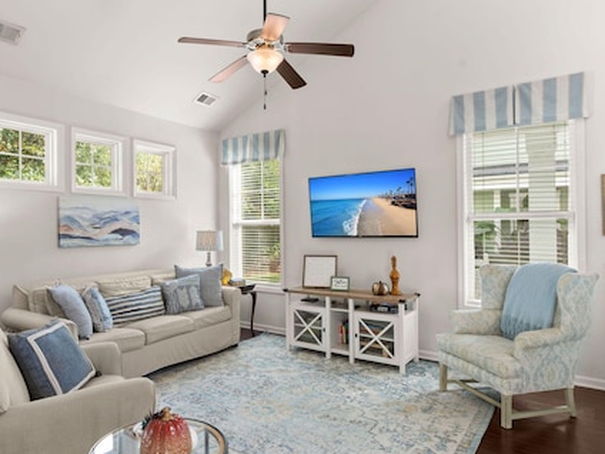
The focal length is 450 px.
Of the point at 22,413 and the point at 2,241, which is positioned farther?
the point at 2,241

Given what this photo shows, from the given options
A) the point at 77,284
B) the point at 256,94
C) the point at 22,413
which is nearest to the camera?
the point at 22,413

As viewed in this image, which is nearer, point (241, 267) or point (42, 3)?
point (42, 3)

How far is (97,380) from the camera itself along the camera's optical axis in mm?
2458

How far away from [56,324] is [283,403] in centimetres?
174

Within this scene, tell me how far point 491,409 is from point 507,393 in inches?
14.3

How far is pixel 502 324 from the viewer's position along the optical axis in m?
3.65

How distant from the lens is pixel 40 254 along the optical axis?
13.0 ft

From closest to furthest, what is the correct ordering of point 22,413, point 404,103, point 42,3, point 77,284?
point 22,413
point 42,3
point 77,284
point 404,103

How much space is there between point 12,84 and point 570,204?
4.97 metres

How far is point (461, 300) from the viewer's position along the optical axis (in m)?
4.41

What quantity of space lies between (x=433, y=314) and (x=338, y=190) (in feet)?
5.32

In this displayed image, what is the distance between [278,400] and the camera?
133 inches

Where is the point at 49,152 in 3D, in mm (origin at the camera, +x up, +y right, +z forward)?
(737, -2495, 4128)

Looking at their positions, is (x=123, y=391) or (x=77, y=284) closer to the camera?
(x=123, y=391)

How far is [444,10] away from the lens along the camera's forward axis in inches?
176

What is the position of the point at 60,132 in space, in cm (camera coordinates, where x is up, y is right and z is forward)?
(94, -240, 416)

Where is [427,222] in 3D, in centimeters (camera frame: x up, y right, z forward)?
(5, 122, 459)

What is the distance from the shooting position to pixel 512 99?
413cm

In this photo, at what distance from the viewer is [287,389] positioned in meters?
3.63

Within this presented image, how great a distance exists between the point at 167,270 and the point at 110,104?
1.92 metres

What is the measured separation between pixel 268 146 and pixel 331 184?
3.38 ft

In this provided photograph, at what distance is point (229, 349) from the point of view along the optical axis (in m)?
4.74
